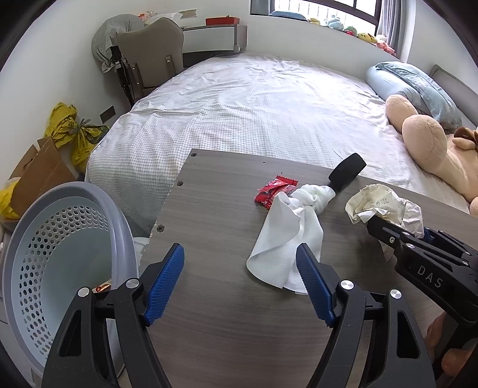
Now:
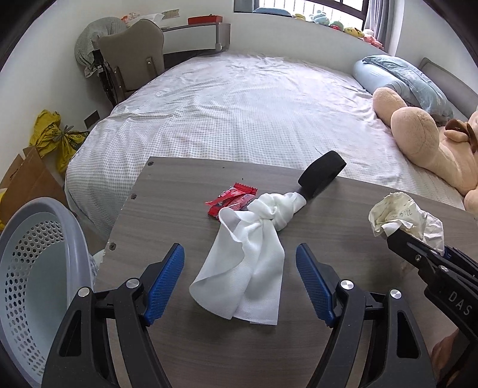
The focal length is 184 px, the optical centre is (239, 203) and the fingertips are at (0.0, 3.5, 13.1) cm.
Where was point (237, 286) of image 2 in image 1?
[287, 259]
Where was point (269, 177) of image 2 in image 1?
[303, 173]
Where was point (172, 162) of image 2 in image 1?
[215, 155]
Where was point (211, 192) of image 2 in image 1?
[255, 182]
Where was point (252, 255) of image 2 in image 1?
[299, 233]
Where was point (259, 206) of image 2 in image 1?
[302, 194]
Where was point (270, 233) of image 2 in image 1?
[311, 216]
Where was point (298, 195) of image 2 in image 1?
[329, 188]
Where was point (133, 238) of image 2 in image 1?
[183, 220]
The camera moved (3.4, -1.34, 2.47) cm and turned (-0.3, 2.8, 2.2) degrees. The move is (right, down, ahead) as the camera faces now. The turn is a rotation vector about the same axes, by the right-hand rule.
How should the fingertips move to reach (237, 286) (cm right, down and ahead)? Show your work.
In image 1: (287, 259)
Lens distortion: too large to triangulate
Depth by eye: about 11.3 cm
Right of the camera: about -0.2 cm
Down from the camera: about 5.5 cm
From the fingertips = (right, down, depth) - fingertips = (-0.2, 5.5, 11.3) - (0.0, 3.5, 13.1) = (-0.2, 2.0, -1.8) cm
Would the fingertips close on that exact spot? maybe
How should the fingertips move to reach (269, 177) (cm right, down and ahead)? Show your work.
In image 1: (303, 173)
Lens distortion: too large to triangulate
Depth by eye: about 18.8 cm
Right of the camera = (x - centre x) * depth / focal length = (269 - 239) * 18.8 / 184 = 3.1 cm
Down from the camera = (y - centre y) * depth / focal length = (177 - 203) * 18.8 / 184 = -2.7 cm
From the fingertips = (right, down, depth) - fingertips = (3.1, -2.7, 18.8) - (0.0, 3.5, 13.1) = (3.1, -6.2, 5.7) cm
Would the fingertips close on that exact spot? no
